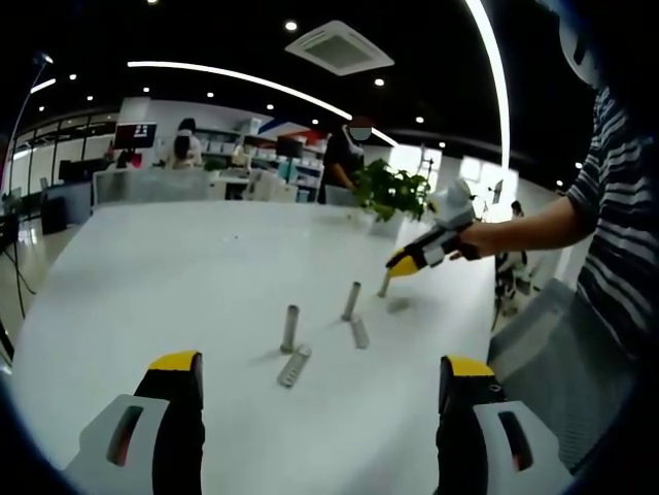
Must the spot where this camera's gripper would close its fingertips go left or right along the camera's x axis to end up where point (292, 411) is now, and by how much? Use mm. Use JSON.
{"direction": "left", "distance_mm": 31}

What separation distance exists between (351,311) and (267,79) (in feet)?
15.307

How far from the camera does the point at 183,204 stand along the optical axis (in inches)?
33.12

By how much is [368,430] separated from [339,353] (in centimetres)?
10.5

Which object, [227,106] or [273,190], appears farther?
[227,106]

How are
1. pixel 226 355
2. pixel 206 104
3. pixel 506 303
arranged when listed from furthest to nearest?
pixel 206 104, pixel 506 303, pixel 226 355

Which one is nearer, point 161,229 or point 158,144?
point 161,229

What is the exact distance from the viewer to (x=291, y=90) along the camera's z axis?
11.328 feet

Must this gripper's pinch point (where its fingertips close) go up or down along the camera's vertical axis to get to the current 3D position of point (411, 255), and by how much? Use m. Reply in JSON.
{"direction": "up", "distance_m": 0.060}

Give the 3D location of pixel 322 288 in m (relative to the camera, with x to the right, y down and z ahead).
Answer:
(-0.004, 0.057, 0.383)

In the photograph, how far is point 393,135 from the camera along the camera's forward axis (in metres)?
4.723

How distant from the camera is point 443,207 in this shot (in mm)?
303

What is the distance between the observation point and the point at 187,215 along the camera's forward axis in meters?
0.685

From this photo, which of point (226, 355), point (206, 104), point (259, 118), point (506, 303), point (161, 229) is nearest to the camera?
point (226, 355)

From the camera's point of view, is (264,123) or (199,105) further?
(264,123)

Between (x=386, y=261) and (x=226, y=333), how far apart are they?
480 mm

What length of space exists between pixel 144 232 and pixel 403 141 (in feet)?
18.938

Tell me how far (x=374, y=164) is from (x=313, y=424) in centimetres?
96.8

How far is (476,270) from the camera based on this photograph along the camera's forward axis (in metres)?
0.725

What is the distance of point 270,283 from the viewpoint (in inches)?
14.29

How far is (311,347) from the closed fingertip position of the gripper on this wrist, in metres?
0.135

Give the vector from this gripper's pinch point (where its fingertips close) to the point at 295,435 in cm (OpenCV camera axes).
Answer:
(-2.8, 8.5, 1.5)

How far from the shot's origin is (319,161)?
5.055 meters

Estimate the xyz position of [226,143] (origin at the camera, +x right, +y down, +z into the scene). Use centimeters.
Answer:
(-226.6, -256.3, 414.7)

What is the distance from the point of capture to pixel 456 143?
3839 mm

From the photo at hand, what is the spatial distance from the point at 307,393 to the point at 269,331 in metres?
0.097

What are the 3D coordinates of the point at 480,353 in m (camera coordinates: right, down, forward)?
(0.246, 0.153, 0.256)
